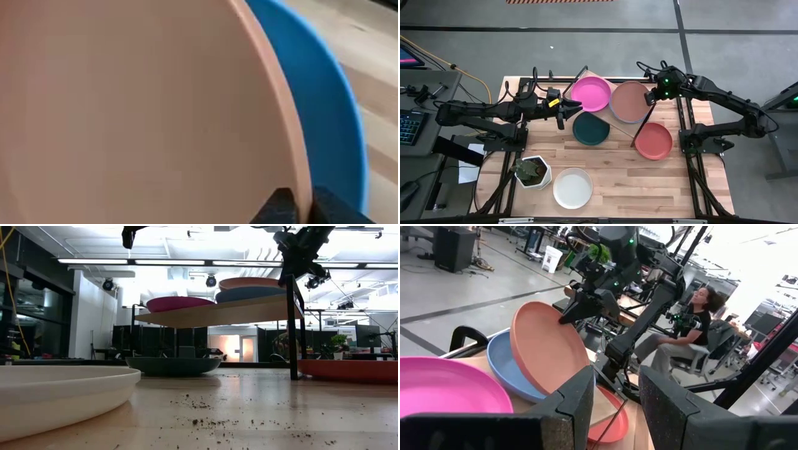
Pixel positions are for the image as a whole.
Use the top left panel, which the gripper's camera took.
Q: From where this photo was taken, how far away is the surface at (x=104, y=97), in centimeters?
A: 16.7
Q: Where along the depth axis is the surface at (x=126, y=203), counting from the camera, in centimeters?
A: 16.8
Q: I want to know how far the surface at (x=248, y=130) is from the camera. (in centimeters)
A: 11.8
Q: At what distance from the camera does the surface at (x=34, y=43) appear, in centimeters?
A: 18.9
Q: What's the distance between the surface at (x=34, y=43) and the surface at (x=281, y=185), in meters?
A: 0.134
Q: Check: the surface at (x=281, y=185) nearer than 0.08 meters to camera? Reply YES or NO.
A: NO
